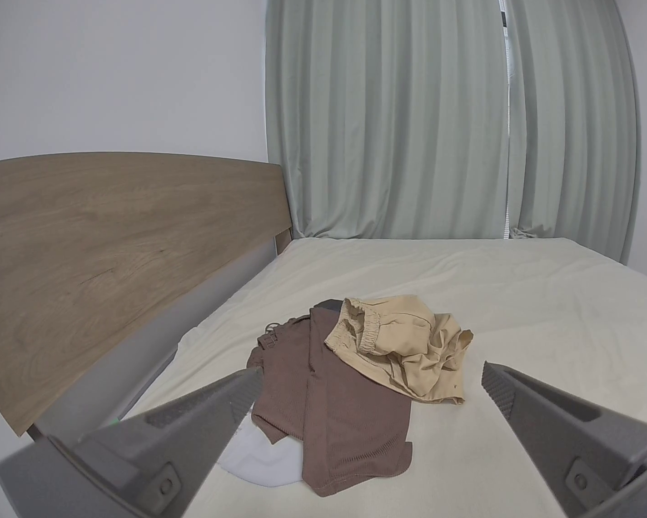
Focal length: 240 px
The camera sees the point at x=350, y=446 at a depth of 10.8 inches.
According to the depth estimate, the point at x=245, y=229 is 38.8 inches from the camera.
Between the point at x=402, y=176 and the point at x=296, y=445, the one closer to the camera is the point at x=296, y=445.
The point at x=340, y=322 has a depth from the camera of 20.4 inches.
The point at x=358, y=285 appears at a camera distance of 32.4 inches.
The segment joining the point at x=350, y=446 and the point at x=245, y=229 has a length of 34.8 inches.
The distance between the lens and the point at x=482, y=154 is 45.5 inches.
